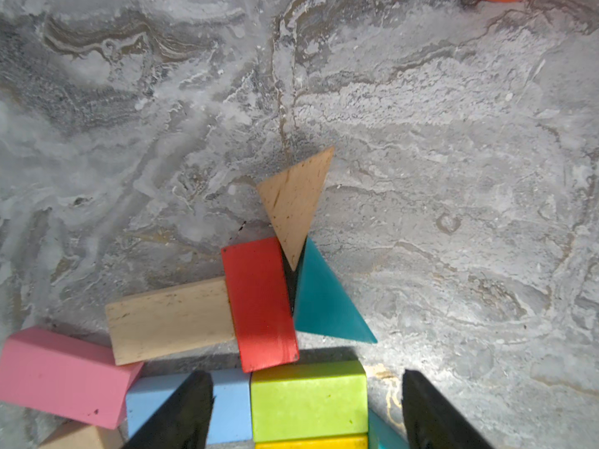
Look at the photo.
To aim at the red block at [253, 260], must I shift up or down in what my camera sees?
1. down 2. up
2
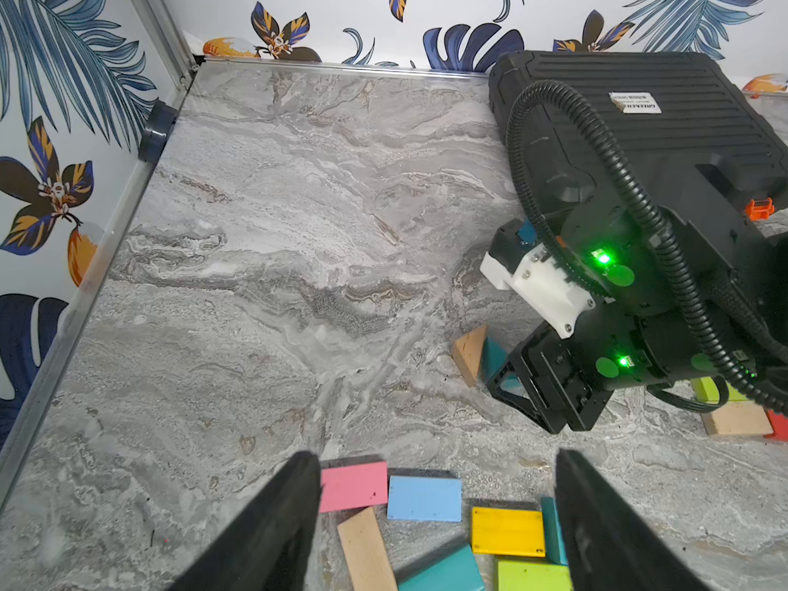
To aim at the plain wood block at [371, 574], must I shift up or down in what my camera sees?
1. up 2. down
2
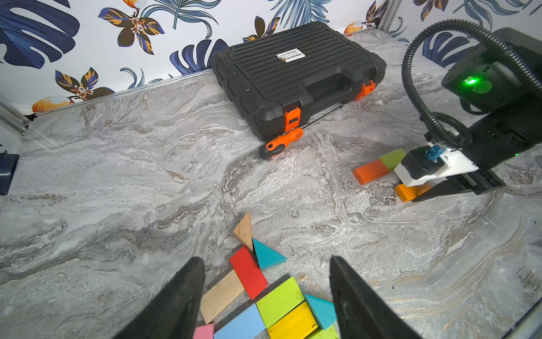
To aim at the red block at [249, 273], must I shift up or down in what my camera sees?
1. down 2. up
1
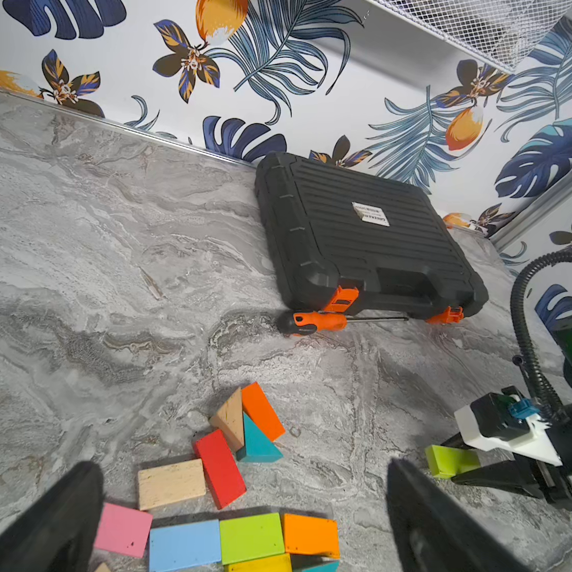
To aim at the green block at [251, 537], must I shift up or down in what my camera sees?
1. down 2. up
1
